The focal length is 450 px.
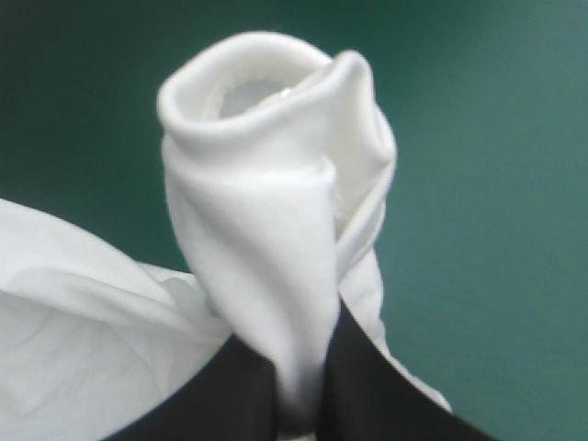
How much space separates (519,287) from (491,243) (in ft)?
0.120

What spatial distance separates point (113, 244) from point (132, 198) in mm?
44

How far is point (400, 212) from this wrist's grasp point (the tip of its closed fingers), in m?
0.258

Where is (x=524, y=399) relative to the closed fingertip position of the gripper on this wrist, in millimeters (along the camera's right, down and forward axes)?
(148, 98, 175)

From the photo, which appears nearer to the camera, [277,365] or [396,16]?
[277,365]

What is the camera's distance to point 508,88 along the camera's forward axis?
1.325ft

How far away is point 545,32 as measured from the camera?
42.3 cm

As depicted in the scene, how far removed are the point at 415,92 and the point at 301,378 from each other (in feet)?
1.193

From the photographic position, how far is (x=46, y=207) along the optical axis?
1.339 feet

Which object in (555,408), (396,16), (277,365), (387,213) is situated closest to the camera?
(277,365)

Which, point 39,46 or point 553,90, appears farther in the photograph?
point 39,46

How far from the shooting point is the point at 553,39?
41.8 cm

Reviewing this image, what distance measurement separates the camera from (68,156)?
42.9 cm

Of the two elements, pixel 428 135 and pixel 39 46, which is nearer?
pixel 428 135

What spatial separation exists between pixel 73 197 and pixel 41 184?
0.038m

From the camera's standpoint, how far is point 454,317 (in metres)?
0.325

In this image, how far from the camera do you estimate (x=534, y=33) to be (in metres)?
0.424

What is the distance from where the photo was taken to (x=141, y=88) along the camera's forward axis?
0.452m

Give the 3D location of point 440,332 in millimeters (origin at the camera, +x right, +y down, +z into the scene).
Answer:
(104, 94, 321)

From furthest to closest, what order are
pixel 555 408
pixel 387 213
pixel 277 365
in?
1. pixel 387 213
2. pixel 555 408
3. pixel 277 365

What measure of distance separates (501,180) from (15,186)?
1.400ft

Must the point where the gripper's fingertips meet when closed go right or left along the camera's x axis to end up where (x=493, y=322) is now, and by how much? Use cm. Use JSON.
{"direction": "right", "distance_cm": 13.9}

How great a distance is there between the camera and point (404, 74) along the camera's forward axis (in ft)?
1.387

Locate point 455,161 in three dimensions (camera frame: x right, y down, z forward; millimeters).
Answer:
(135, -32, 380)

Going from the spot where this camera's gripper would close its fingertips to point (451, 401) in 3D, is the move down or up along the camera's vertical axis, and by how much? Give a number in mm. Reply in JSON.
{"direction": "down", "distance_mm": 101}

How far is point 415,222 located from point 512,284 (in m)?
0.080

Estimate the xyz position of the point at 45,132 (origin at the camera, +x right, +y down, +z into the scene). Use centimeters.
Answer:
(-24.0, -6.5, 44.5)
